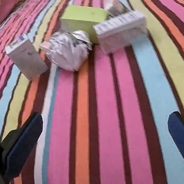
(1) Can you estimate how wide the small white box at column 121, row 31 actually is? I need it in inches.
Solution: 2.1in
